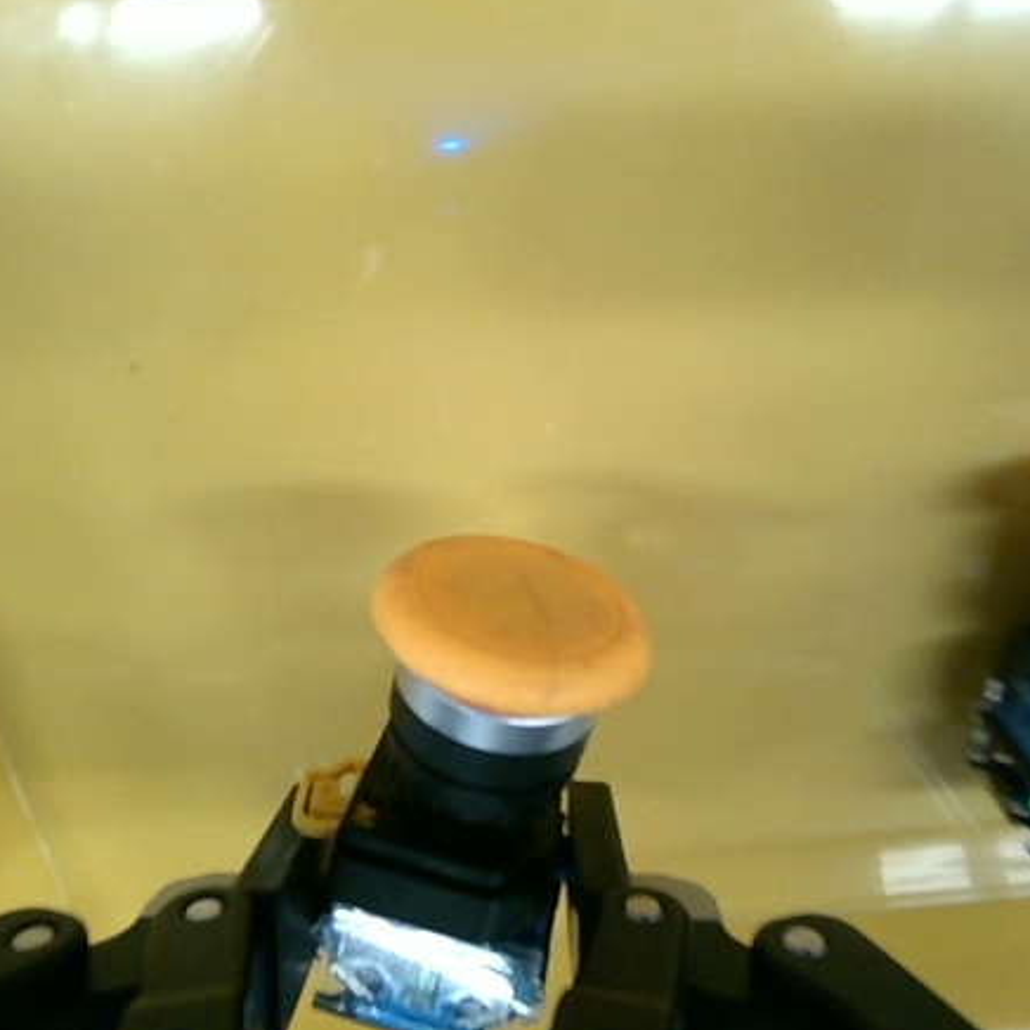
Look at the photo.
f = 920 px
What does the orange-yellow cap @ [520, 629] measure across? In centimetres, please. Answer in a sentence. Answer: The width across the orange-yellow cap @ [520, 629] works out to 3.7 cm.
Report the depth value at the orange-yellow cap @ [520, 629]. In centimetres, please. Answer in a sentence. Answer: In camera coordinates, the orange-yellow cap @ [520, 629] has a depth of 12.1 cm.
i need the depth for the yellow tray @ [201, 275]
In centimetres, please. Answer in a sentence. Answer: Relative to the camera, the yellow tray @ [201, 275] sits at a depth of 16.2 cm.
